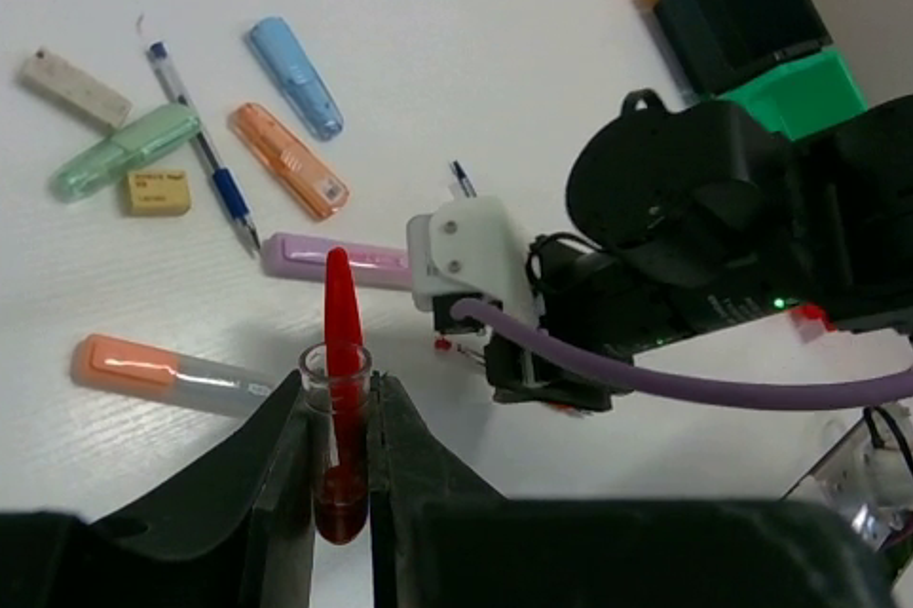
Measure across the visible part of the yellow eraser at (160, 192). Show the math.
True size ≈ 3.2 cm
Edges: (128, 192), (188, 192)
Size in pixels = 188 − 128 = 60 px
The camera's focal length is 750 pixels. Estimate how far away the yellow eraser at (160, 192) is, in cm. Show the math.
Depth = focal length × true size / size in pixels = 750 × 3.2 / 60 = 40.0 cm
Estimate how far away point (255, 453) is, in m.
0.10
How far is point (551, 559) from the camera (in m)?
0.03
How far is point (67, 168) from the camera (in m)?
0.38
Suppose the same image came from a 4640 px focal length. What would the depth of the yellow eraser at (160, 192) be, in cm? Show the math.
Depth = focal length × true size / size in pixels = 4640 × 3.2 / 60 = 247.5 cm
